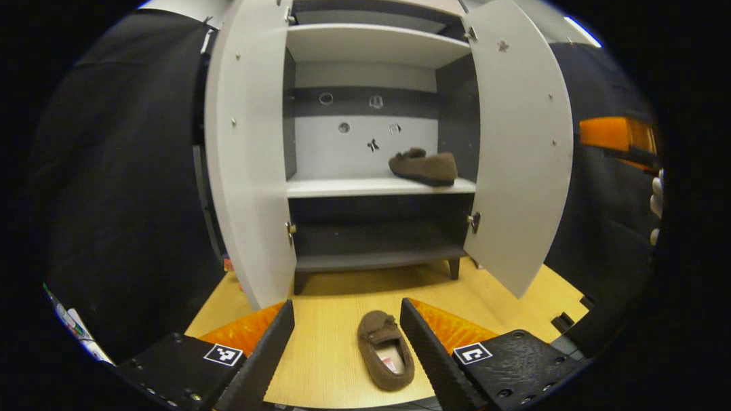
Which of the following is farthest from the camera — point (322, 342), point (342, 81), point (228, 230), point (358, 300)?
point (342, 81)

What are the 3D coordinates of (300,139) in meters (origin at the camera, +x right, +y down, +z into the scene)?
(-0.209, -0.243, 0.647)

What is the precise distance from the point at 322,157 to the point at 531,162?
1.935 feet

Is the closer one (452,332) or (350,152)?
(452,332)

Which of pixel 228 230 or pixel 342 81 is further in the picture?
pixel 342 81

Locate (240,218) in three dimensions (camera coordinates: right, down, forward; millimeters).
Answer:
(-138, 16, 211)

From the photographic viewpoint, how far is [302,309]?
1.496 ft

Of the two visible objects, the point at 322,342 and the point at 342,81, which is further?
the point at 342,81

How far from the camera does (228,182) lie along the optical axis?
0.609 ft

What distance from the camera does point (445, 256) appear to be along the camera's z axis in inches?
19.84

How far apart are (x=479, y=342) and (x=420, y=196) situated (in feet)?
2.198

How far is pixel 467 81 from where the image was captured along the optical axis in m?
0.453

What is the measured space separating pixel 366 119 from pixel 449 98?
11.35 inches

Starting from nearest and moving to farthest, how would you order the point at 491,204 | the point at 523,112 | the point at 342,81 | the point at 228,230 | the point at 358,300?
the point at 228,230, the point at 523,112, the point at 491,204, the point at 358,300, the point at 342,81

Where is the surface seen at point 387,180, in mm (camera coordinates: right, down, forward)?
(53, -67, 515)

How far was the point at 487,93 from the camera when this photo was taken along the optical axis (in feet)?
1.245

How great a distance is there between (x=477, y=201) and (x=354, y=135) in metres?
0.438

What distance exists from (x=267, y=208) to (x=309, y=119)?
45.3 centimetres

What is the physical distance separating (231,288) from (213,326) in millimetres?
179

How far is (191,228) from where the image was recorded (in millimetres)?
779

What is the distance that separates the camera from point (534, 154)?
28.6cm

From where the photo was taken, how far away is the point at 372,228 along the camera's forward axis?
657mm

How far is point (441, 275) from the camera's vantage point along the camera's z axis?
1.954 ft
